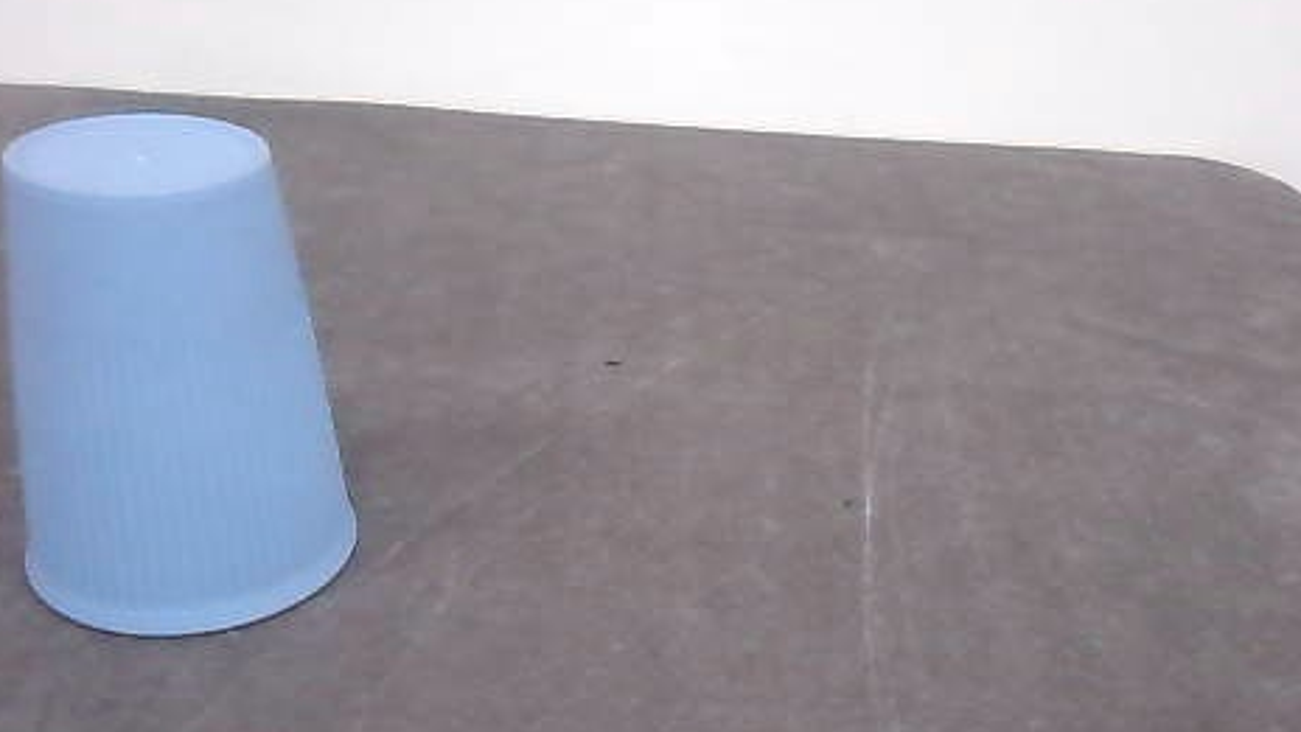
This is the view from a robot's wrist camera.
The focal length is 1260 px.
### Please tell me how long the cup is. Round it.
5 inches

